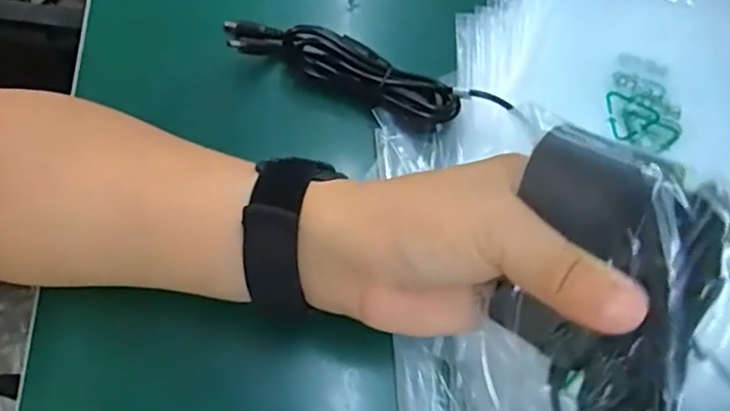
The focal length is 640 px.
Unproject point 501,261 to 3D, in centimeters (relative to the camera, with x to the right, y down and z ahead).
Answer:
(4.3, 1.8, 20.8)

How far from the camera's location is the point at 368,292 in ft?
0.773

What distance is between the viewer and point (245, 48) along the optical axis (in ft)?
1.128

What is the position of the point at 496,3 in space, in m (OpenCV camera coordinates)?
(0.077, -0.120, 0.387)

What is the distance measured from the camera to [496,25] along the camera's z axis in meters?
0.381

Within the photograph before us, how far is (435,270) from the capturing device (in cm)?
21.8

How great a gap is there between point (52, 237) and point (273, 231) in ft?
0.323

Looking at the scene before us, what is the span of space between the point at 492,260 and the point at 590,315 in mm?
32

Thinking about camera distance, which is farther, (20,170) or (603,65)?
(603,65)

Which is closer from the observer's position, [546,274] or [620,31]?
[546,274]

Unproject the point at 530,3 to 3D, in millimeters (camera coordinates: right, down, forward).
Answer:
(96, -119, 385)

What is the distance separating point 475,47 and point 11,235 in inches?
10.44

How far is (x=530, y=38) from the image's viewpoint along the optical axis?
37.9cm

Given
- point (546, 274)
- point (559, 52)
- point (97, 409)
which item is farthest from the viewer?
point (559, 52)

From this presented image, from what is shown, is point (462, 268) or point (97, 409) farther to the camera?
point (97, 409)

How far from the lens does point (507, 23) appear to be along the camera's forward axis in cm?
38.2

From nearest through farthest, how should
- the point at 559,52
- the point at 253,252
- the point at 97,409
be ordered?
the point at 253,252, the point at 97,409, the point at 559,52

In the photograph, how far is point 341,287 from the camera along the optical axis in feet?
0.782

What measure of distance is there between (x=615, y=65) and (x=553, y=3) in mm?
51

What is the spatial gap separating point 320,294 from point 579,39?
237 mm

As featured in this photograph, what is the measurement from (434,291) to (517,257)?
0.126 ft

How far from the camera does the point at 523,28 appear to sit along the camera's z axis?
381mm

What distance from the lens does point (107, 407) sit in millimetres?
310
